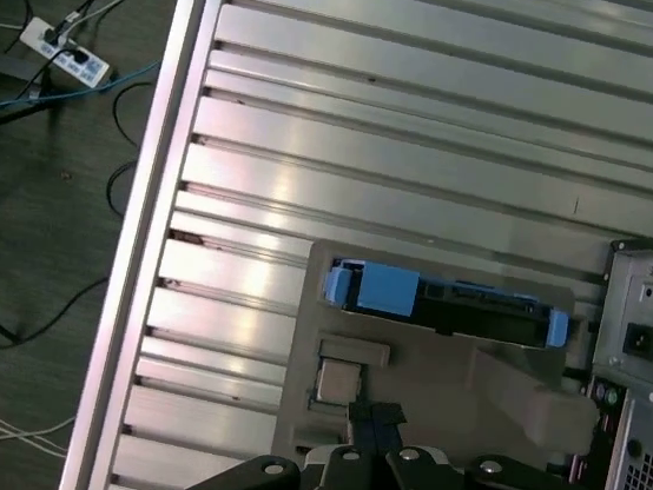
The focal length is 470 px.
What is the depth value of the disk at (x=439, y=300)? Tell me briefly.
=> 222 millimeters.
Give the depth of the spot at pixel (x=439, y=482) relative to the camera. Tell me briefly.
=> Maybe 100 millimeters.
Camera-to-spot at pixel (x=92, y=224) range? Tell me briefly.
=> Around 1228 millimeters.
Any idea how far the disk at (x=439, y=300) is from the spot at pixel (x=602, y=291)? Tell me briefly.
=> approx 233 millimeters
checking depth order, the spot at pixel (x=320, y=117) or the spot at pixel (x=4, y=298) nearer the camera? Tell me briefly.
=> I'd say the spot at pixel (x=320, y=117).
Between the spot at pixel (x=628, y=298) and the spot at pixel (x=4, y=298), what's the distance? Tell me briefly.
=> It's about 1375 millimeters.
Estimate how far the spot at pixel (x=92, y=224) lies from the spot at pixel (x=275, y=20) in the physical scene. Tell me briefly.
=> About 1020 millimeters.
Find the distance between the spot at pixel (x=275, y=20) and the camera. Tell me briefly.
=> Approximately 389 millimeters.
